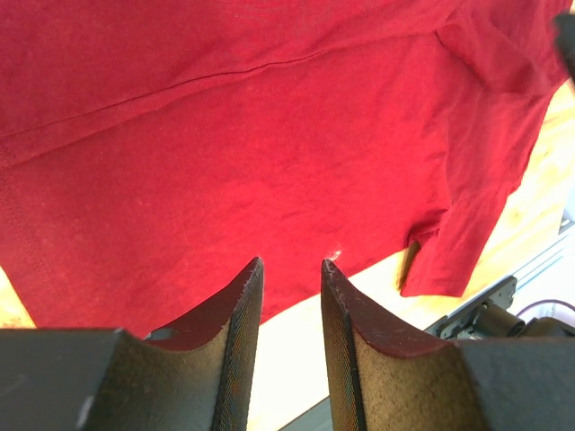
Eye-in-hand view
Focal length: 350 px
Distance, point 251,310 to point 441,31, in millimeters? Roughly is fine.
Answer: Roughly 357 millimeters
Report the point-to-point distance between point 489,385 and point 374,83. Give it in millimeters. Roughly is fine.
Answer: Roughly 332 millimeters
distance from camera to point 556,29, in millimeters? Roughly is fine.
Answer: Roughly 289 millimeters
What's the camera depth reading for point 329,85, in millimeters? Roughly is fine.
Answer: Roughly 301 millimeters
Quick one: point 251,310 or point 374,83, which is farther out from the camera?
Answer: Point 374,83
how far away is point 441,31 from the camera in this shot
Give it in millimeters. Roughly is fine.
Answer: Roughly 342 millimeters
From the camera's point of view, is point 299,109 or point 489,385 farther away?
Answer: Point 299,109
